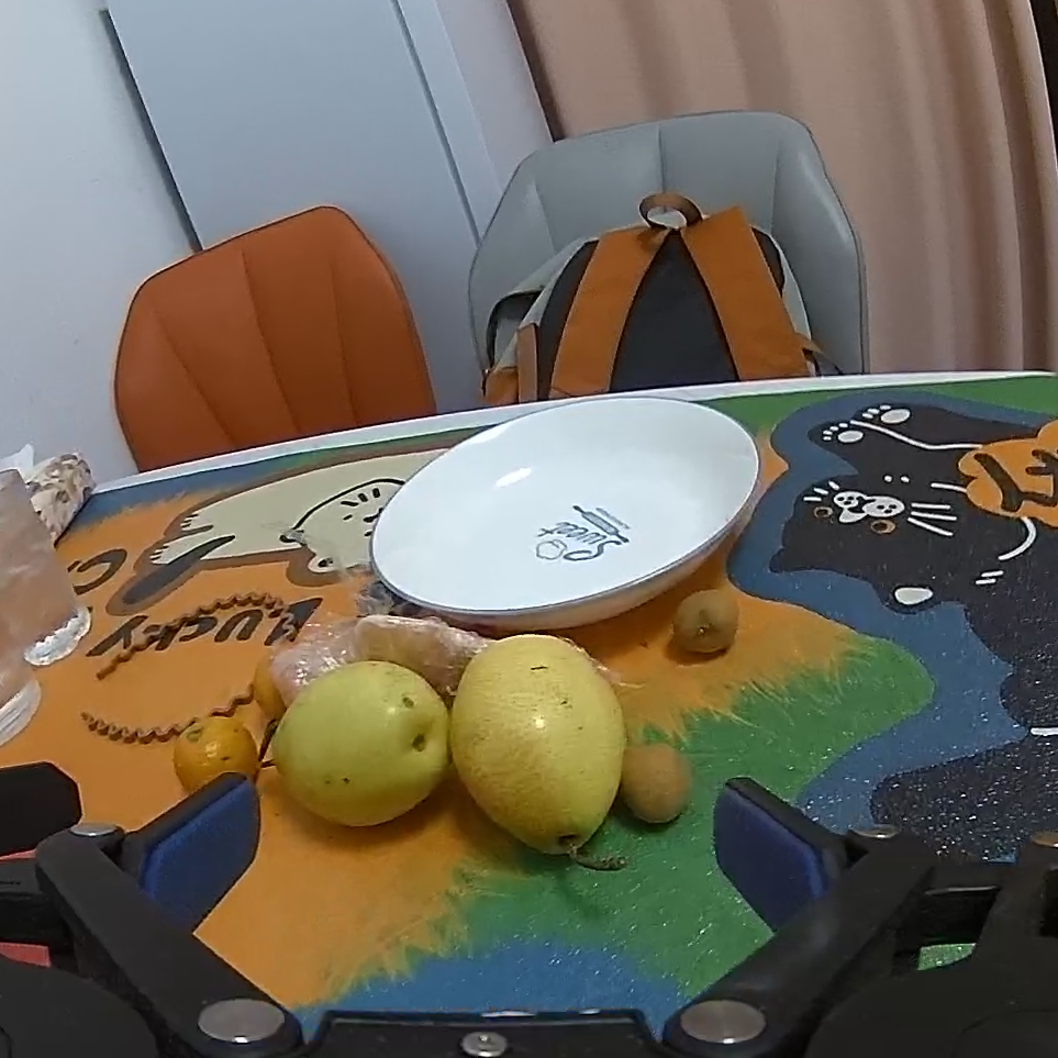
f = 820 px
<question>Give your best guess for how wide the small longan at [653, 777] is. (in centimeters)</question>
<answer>2.4</answer>
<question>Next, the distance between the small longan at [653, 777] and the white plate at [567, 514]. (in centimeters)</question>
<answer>21.5</answer>
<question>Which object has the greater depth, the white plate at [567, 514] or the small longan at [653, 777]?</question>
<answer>white plate</answer>
